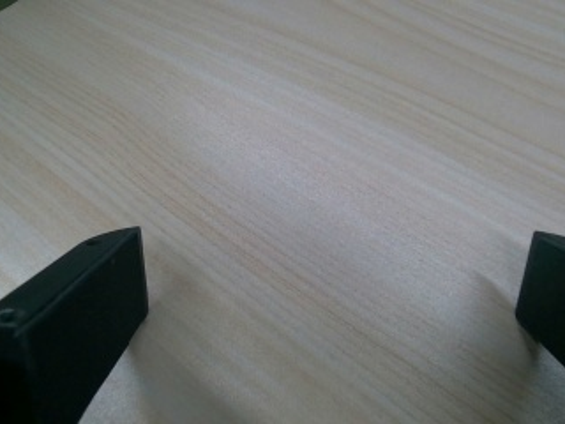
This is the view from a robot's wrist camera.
Prompt: I want to know how far the surface at (7, 352) is from the camera. [centimetres] Leave out the unit.
Response: 5

Prompt: Give the depth of the surface at (163, 159) relative to the camera. [centimetres] Leave out the unit.
Response: 12

Prompt: distance camera the surface at (67, 143)
[centimetres] Leave out the unit.
Response: 12

Prompt: I'm checking: the surface at (391, 69) further than 30 cm from the camera?
Response: no

Prompt: Report the point-to-point distance between the surface at (7, 352) and the surface at (391, 69). [centimetres] Leave out the unit.
Response: 13

